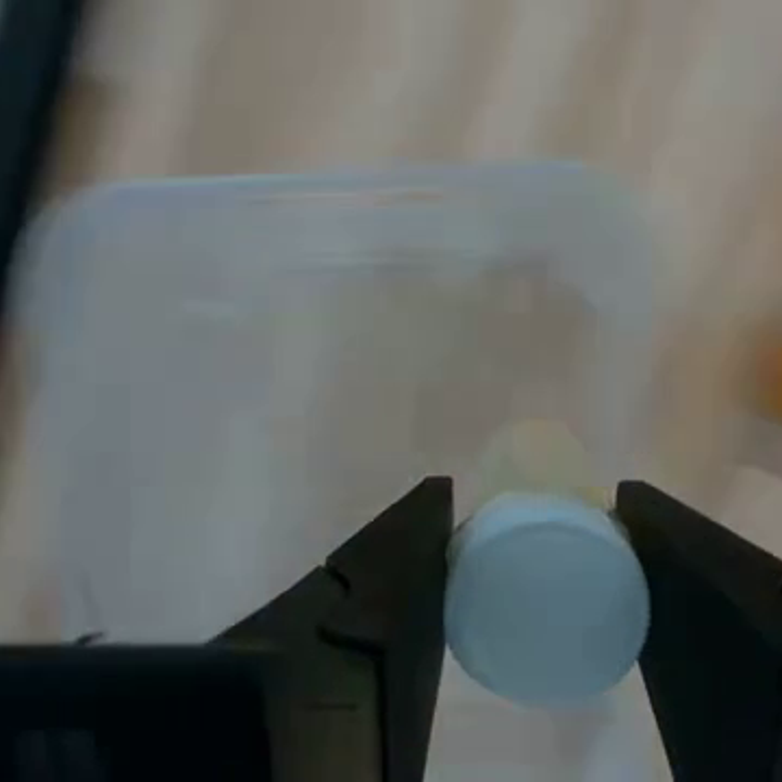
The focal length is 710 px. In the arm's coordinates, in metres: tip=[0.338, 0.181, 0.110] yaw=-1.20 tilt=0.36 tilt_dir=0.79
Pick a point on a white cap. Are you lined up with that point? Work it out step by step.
White cap: at (548, 604)
Going straight down, the gripper lands at: (548, 519)
Offset right in the picture ≈ 0.001 m
Offset up in the picture ≈ -0.005 m
Picture right, in the arm's axes = (cos(yaw), sin(yaw)) = (cos(-1.20), sin(-1.20)) = (0.362, -0.932)
Picture up, in the arm's axes = (-sin(yaw), cos(yaw)) = (0.932, 0.362)
Move = offset right × picture right + offset up × picture up = 0.001 × (0.362, -0.932) + (-0.005) × (0.932, 0.362) = (-0.004, -0.003) m
New position = tip + move = (0.338, 0.181) + (-0.004, -0.003) = (0.334, 0.178) m
Length of the move = √((-0.004)² + (-0.003)²) = 0.005 m
Lined up (within 0.02 m)? 0.005 < 0.02, so yes
